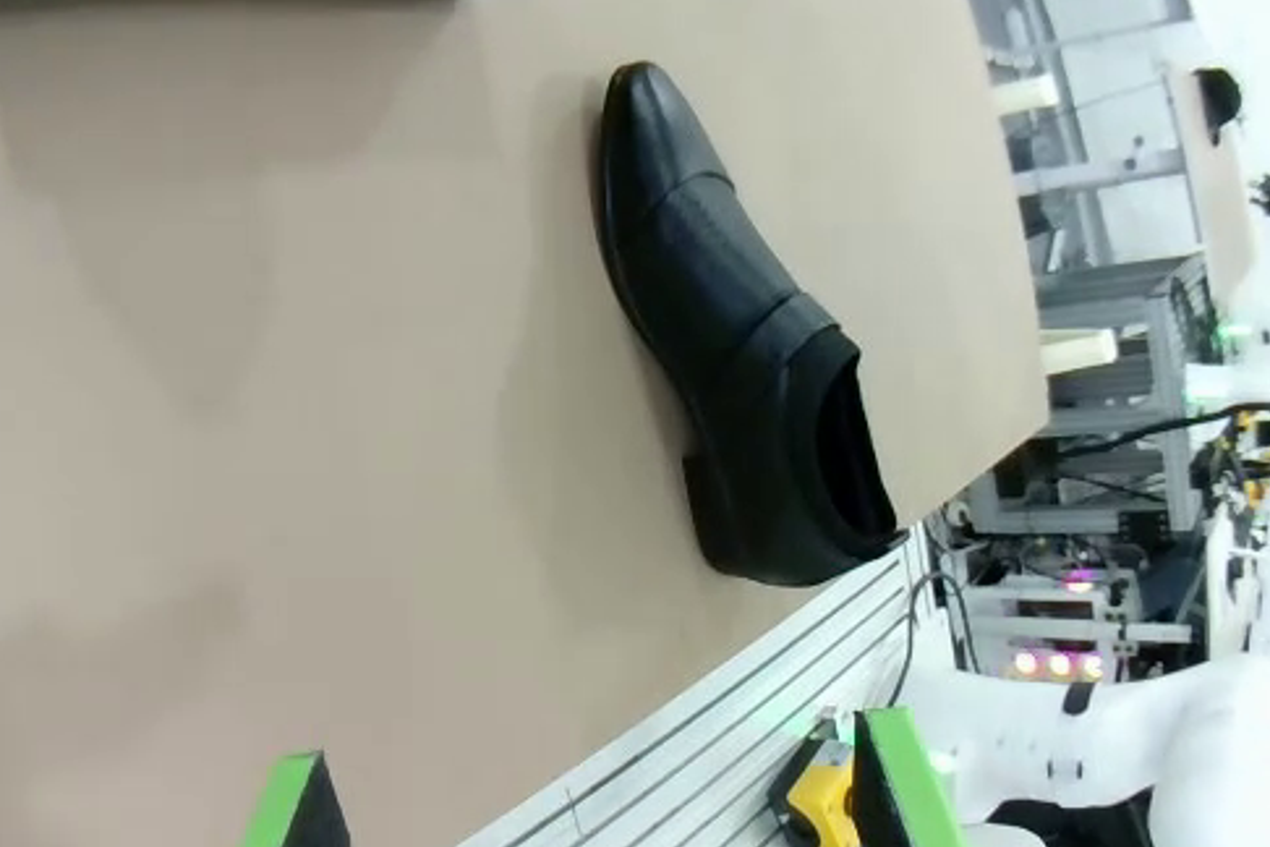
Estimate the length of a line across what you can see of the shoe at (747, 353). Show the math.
True size ≈ 26.6 cm
Edges: (649, 64), (824, 578)
Size in pixels = √((824 - 649)² + (578 - 64)²) = 543 px
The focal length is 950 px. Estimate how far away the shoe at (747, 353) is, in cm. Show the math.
Distance = focal length · true size / size in pixels = 950 · 26.6 / 543 = 46.5 cm
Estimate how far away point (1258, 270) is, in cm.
249.9
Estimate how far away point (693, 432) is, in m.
0.50
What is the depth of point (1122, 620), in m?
2.34
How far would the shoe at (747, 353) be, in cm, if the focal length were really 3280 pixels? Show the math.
Distance = focal length · true size / size in pixels = 3280 · 26.6 / 543 = 160.7 cm
